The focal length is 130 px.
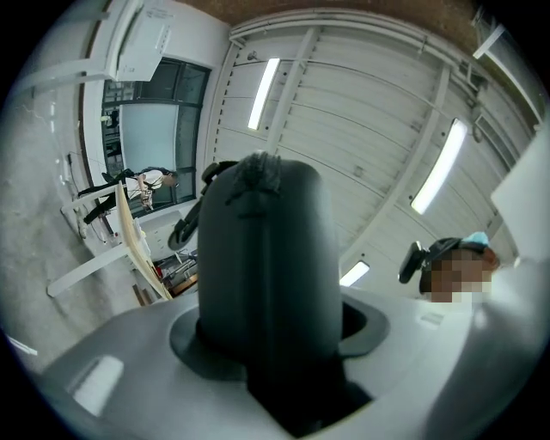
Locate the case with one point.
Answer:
(266,259)

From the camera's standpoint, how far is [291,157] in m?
1.841
